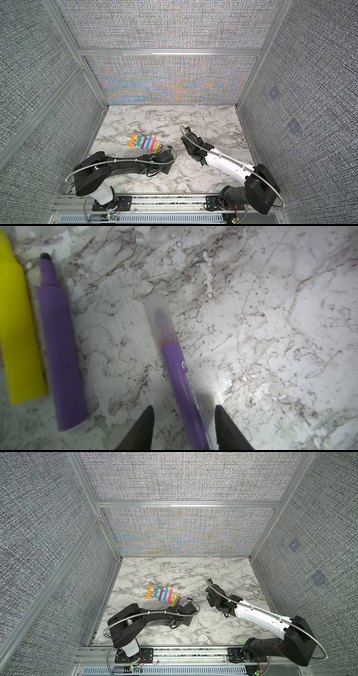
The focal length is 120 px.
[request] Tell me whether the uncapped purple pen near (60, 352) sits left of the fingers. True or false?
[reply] True
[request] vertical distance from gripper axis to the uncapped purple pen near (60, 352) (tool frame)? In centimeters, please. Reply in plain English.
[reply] 4.2 cm up relative to the gripper axis.
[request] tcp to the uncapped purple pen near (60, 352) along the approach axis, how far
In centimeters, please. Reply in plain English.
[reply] Around 1.2 cm forward.
